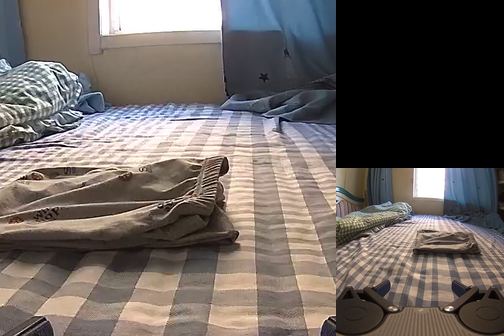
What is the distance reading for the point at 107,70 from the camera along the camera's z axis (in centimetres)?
161.4

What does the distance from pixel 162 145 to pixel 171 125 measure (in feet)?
0.905

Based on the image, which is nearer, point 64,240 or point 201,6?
point 64,240

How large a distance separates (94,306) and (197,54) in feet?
4.509

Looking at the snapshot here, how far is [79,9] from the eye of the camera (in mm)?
1573

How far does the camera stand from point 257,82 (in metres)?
1.538

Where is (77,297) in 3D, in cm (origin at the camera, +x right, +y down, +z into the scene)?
(-7.0, 9.8, 30.1)

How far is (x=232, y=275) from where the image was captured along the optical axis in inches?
12.86

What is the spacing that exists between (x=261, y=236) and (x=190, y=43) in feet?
4.154

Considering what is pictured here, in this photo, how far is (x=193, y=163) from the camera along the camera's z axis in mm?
490

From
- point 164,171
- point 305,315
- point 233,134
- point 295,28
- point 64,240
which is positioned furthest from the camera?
point 295,28

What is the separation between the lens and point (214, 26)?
155.2cm

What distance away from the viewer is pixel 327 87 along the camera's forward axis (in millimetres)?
1336

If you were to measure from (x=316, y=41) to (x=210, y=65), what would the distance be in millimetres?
414

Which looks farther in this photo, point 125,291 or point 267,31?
point 267,31

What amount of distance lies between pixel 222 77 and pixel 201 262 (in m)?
1.272

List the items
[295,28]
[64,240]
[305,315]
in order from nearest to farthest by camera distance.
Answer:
1. [305,315]
2. [64,240]
3. [295,28]

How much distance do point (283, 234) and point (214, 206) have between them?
0.248 ft

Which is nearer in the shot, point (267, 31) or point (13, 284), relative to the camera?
point (13, 284)

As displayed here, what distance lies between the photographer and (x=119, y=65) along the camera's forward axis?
160.4 centimetres

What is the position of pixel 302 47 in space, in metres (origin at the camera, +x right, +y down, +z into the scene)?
(0.496, -0.464, 1.464)

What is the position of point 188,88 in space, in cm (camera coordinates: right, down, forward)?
(7.4, -30.7, 157.3)

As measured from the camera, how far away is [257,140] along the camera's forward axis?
896 mm
